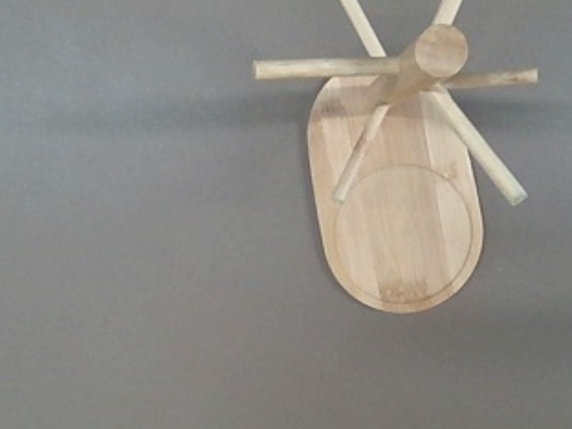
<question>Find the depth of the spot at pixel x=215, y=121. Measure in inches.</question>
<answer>I'd estimate 24.2 in.</answer>
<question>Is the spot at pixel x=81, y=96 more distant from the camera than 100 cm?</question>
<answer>Nope.</answer>
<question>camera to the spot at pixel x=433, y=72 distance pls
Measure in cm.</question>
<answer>Somewhere near 32.2 cm.</answer>
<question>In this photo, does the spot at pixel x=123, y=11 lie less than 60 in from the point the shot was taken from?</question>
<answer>Yep.</answer>
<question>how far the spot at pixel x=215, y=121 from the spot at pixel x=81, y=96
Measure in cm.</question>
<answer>Best guess: 11.7 cm.</answer>
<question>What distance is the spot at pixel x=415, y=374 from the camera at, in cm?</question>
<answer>Looks like 62.8 cm.</answer>
